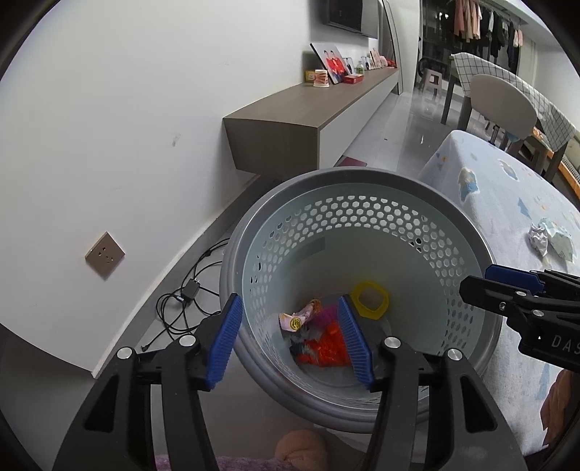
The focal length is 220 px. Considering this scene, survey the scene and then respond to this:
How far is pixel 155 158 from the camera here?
459 millimetres

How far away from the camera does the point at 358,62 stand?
3.245 feet

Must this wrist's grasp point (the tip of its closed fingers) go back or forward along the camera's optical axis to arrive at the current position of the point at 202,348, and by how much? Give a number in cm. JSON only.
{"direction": "back", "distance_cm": 5.7}

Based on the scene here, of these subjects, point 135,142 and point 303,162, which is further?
point 303,162

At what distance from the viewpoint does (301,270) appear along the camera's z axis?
32.6 cm

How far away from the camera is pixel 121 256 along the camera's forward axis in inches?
17.61

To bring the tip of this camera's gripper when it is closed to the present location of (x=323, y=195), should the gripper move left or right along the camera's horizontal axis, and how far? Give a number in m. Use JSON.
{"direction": "right", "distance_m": 0.040}

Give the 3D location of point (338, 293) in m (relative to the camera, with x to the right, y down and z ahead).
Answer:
(0.086, 0.092, 0.391)

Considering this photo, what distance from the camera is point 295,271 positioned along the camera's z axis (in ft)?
1.034

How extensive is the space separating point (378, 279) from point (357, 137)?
3.858 feet

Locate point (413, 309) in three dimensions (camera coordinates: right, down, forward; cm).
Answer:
(19.0, 10.4, 29.5)

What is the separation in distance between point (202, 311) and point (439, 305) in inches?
24.17

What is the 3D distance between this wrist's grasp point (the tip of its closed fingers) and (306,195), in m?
0.150

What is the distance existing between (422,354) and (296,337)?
1.010ft

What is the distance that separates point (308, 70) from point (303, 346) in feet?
3.675

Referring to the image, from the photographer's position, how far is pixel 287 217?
0.822 feet

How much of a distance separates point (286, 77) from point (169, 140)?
60.8 centimetres

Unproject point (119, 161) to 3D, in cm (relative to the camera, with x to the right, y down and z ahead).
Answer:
(-39.0, -18.5, 37.3)

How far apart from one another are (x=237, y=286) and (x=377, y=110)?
2.112 metres

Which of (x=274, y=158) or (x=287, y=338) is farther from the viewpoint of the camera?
(x=274, y=158)

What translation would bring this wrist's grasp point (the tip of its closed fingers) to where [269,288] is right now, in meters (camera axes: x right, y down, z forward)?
(-0.025, 0.020, 0.130)

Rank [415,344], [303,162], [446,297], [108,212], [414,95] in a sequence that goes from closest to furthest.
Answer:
[446,297], [415,344], [108,212], [303,162], [414,95]

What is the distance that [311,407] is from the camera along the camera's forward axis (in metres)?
0.104

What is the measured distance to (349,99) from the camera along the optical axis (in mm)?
671

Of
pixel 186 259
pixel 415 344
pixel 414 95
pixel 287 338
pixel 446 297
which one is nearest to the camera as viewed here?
pixel 446 297

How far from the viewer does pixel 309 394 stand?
11.1cm
